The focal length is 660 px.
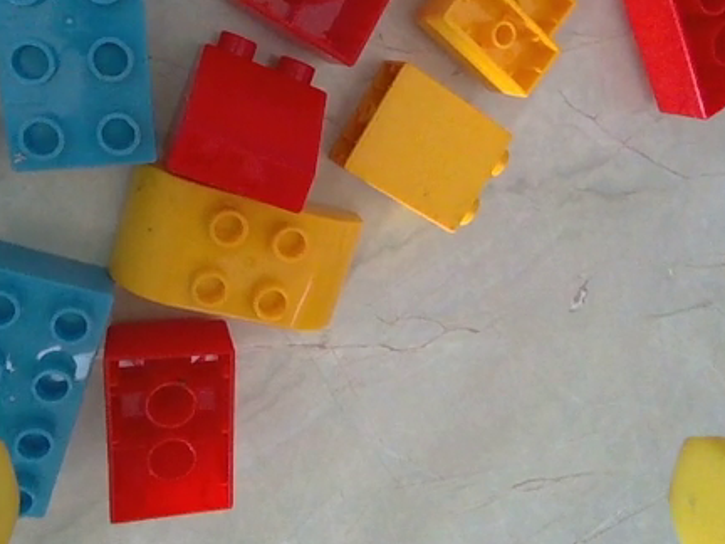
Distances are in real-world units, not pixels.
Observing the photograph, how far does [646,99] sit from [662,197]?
34 millimetres

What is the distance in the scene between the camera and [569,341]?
9.01 inches

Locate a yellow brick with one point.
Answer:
[235,247]

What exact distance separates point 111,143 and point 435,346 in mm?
117

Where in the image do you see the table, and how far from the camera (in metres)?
[532,390], 0.231 metres

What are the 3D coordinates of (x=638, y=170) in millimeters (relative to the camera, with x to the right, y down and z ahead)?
(90, -33, 215)

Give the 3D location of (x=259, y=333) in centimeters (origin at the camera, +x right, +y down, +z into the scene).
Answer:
(-3.0, 1.8, 19.3)

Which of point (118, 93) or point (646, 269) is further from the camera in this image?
point (646, 269)

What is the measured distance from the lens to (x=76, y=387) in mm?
160

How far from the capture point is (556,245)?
0.704 ft

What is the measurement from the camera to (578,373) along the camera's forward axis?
23.5 cm

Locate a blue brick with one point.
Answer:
(20, 365)

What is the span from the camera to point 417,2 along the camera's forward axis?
174 millimetres

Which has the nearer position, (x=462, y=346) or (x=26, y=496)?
(x=26, y=496)

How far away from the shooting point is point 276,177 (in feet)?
0.481

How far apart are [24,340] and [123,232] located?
34 millimetres

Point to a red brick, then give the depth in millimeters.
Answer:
[168, 418], 169 millimeters

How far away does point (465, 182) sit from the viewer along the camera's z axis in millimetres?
180

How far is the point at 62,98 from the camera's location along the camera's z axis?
13.8cm

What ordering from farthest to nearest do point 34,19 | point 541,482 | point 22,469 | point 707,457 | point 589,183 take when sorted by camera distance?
1. point 541,482
2. point 589,183
3. point 22,469
4. point 34,19
5. point 707,457

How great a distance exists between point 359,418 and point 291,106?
10.6 cm
